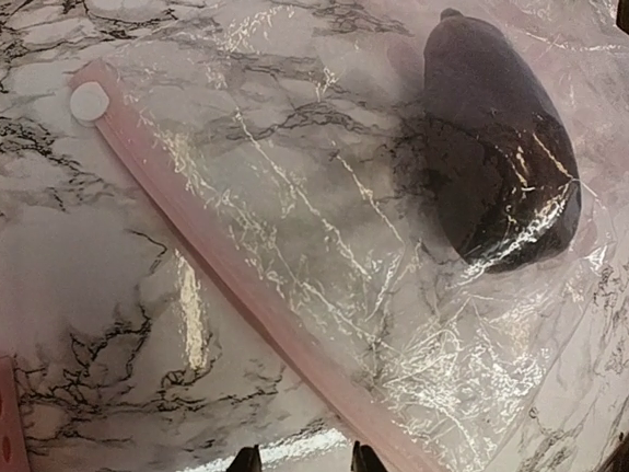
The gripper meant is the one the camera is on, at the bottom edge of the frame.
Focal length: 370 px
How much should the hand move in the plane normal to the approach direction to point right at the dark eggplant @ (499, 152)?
7.4 cm to the right and 7.7 cm up
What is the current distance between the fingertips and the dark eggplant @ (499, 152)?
~12.7 cm
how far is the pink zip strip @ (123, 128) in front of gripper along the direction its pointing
~7.2 cm
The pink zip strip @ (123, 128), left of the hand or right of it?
left
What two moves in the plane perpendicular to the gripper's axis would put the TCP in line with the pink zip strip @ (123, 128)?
7.1 cm to the left and 8.6 cm up
